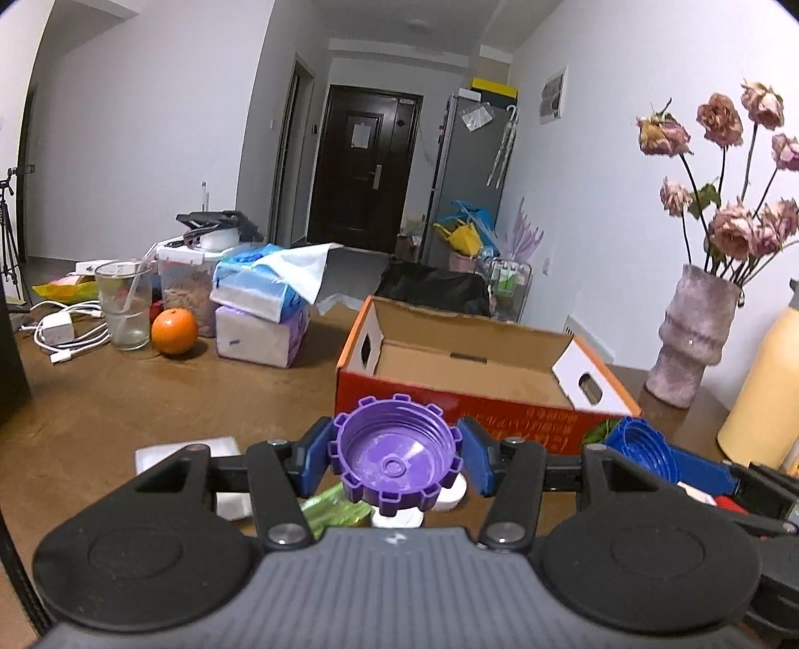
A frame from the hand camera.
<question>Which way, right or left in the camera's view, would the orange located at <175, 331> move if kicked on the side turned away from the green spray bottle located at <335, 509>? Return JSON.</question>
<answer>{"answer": "right"}</answer>
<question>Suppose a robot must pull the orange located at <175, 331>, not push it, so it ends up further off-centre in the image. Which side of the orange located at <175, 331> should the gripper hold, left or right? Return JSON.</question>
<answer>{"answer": "left"}</answer>
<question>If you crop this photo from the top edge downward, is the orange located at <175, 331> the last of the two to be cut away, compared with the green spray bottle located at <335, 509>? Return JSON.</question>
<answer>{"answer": "no"}</answer>
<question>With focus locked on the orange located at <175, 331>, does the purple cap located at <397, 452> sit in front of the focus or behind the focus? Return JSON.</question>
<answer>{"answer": "in front of the focus"}</answer>
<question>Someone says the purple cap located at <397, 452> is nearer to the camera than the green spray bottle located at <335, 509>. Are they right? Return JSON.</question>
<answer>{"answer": "yes"}</answer>
